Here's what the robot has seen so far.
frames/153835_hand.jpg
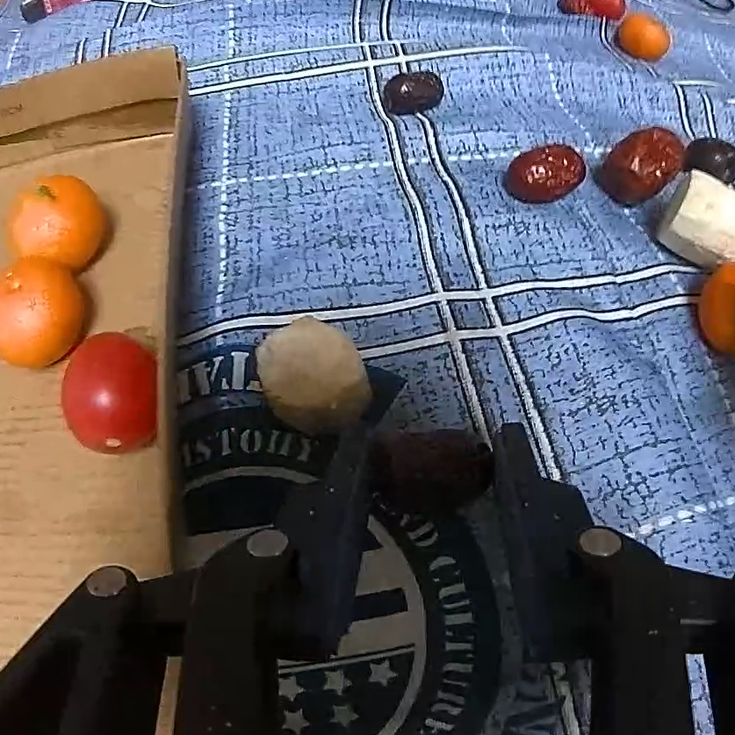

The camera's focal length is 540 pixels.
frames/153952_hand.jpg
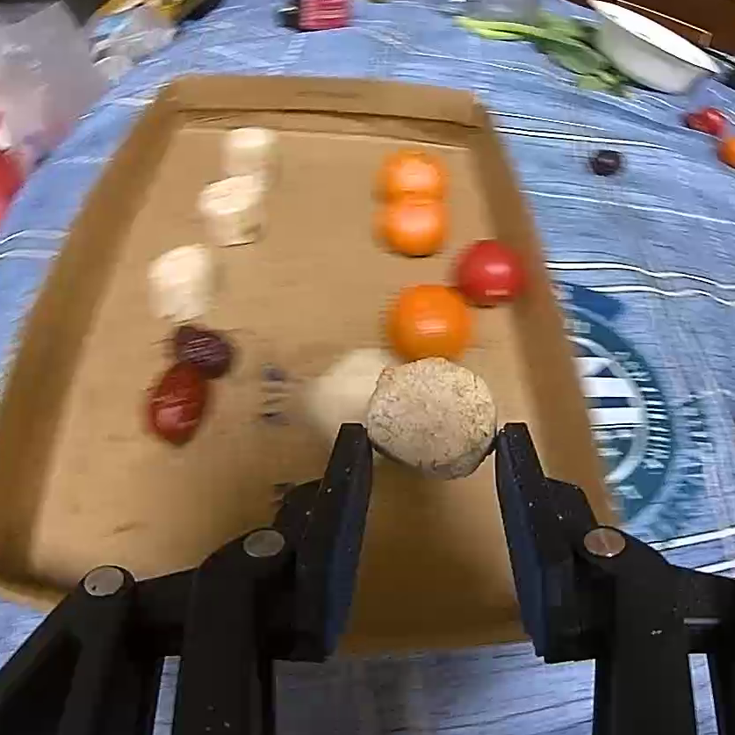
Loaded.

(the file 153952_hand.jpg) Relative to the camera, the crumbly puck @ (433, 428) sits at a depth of 0.114 m.
